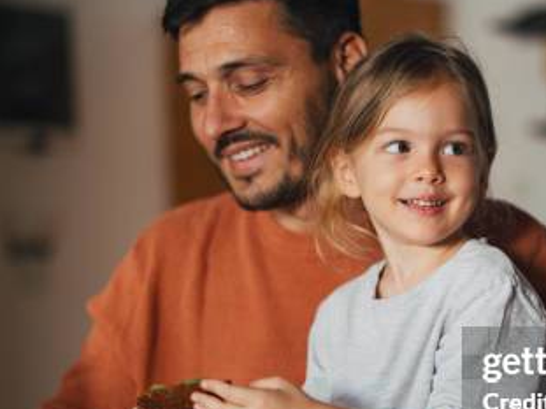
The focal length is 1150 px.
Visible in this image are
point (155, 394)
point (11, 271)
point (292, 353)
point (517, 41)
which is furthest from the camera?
point (517, 41)

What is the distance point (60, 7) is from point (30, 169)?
0.53 m

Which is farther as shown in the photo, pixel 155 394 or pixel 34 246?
pixel 34 246

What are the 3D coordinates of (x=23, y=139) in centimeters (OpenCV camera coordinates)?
(-77, -20, 367)

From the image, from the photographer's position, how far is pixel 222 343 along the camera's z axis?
167cm

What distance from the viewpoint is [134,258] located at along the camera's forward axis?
1.82 meters

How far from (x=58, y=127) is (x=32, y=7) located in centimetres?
38

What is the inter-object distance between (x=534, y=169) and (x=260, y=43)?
3.82 m

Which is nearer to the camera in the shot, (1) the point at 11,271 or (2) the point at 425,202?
(2) the point at 425,202

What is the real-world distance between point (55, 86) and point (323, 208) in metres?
2.27

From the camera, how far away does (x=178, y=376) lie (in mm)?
1713

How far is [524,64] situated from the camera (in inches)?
208

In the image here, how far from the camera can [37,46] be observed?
12.1 feet

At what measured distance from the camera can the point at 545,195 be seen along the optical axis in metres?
5.24

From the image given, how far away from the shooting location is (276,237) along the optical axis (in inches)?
67.9

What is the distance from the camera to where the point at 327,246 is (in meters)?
1.67

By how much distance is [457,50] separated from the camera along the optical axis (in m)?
1.46

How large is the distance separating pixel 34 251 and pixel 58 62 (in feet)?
2.00

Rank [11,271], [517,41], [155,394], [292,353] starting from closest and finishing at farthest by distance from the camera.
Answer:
[155,394] < [292,353] < [11,271] < [517,41]

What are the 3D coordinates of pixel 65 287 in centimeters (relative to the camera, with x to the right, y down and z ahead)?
(-66, 26, 372)

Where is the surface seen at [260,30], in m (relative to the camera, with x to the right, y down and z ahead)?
(-0.02, -0.24, 1.61)

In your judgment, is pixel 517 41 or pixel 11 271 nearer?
pixel 11 271

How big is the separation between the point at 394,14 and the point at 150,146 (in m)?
1.38
